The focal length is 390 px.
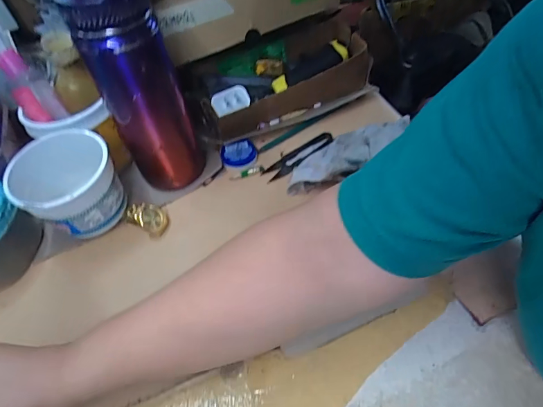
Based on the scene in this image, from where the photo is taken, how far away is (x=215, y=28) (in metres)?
0.427

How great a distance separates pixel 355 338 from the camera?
311mm

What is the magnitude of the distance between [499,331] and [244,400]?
206mm

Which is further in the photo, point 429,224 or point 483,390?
point 483,390

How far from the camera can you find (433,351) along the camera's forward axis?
0.983ft

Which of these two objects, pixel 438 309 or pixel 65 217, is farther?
pixel 65 217

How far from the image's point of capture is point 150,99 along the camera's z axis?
1.166ft

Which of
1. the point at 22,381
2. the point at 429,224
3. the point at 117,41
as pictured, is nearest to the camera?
the point at 429,224

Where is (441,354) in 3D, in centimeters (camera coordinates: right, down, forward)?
(13.4, 11.8, 29.7)

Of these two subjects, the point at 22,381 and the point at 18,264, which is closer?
the point at 22,381

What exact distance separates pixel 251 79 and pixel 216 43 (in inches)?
2.28

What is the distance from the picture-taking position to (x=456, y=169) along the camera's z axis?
0.198 m

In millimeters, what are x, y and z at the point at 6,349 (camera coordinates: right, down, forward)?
(-179, 99, 271)

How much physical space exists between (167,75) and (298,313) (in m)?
0.253

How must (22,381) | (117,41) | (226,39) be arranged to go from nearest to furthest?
(22,381)
(117,41)
(226,39)

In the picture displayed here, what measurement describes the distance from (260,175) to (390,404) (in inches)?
10.36

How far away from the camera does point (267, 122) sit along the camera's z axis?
1.589 ft

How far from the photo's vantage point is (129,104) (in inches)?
14.27

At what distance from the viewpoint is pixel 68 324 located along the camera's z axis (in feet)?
1.123

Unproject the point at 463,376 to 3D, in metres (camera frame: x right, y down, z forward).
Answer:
(0.145, 0.131, 0.286)

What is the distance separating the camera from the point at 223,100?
1.435ft

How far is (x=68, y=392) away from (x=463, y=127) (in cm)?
28.9

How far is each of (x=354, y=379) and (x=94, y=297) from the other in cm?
23.8
